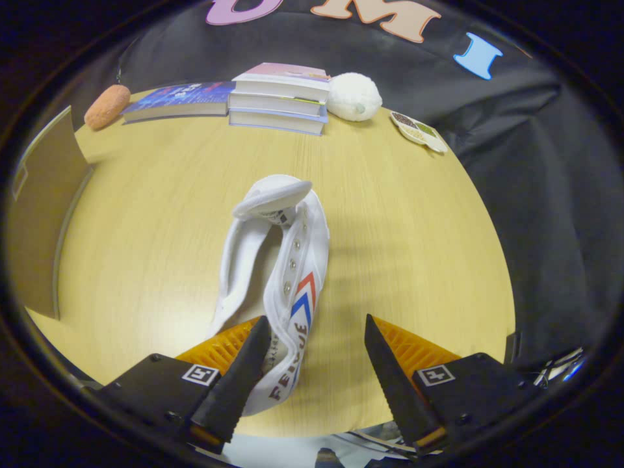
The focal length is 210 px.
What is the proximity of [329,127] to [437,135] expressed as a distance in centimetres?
35.4

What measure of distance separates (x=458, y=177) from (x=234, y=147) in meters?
0.499

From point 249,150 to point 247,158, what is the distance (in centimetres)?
2.3

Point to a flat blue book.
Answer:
[179, 100]

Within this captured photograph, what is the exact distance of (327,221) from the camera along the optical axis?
26.0cm

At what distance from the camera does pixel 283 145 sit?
315 mm

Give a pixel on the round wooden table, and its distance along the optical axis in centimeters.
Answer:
(418, 234), 28.7 centimeters

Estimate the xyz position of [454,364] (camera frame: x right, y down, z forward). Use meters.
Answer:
(0.062, 0.066, 0.060)

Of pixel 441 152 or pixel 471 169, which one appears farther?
pixel 471 169

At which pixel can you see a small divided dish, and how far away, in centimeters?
[419, 132], 44.4 centimeters

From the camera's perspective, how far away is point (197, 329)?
16.2 centimetres

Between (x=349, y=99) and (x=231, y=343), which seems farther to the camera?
(x=349, y=99)

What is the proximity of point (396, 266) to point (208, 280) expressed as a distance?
0.217m

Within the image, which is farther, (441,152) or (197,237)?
(441,152)

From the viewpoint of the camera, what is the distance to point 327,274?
0.735 ft

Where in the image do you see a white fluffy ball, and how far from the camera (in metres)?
(353,96), 0.329 metres

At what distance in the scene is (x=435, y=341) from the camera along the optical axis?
207 millimetres

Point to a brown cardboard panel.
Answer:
(44, 208)

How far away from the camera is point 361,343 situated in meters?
0.192

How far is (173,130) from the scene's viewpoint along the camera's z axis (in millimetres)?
278

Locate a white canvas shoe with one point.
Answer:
(294, 260)

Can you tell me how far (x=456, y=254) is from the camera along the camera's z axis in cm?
28.9

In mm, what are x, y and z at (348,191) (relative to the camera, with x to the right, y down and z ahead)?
(51, -70, 296)
